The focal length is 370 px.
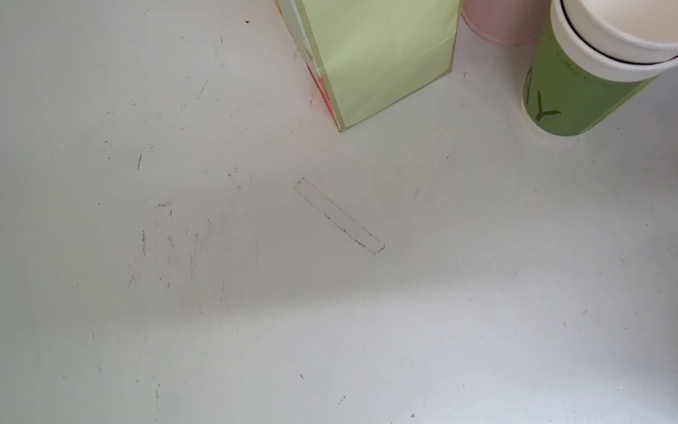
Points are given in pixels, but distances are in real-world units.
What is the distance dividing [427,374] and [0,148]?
421mm

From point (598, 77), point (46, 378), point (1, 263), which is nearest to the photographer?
point (598, 77)

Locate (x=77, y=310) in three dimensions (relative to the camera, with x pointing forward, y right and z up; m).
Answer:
(0.331, -0.212, -0.078)

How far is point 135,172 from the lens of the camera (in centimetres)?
35.5

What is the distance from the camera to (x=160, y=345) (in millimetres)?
310

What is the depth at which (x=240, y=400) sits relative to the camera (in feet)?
0.943

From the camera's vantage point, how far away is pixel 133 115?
37.0 centimetres

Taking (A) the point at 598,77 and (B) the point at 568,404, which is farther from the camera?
(B) the point at 568,404

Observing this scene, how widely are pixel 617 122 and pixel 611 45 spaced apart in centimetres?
13.7

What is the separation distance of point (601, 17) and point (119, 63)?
1.284 feet

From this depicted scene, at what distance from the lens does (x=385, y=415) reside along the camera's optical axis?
0.866 ft

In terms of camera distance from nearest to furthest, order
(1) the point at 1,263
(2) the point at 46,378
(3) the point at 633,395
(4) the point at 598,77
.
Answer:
(4) the point at 598,77, (3) the point at 633,395, (2) the point at 46,378, (1) the point at 1,263

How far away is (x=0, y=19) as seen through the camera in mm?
423

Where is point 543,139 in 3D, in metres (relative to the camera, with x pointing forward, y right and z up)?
(0.294, 0.172, 0.056)

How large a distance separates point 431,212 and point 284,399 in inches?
7.09

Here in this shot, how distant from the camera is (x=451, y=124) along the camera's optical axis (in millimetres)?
312

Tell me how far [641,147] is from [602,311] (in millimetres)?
132

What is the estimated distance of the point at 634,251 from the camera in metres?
0.258

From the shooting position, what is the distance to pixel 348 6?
218mm

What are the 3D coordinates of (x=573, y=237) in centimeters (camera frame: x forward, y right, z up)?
(27.0, 18.7, -1.9)

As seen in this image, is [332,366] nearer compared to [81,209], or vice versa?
[332,366]

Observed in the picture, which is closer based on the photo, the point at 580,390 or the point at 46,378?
the point at 580,390

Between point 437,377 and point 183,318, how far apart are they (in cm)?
20.8
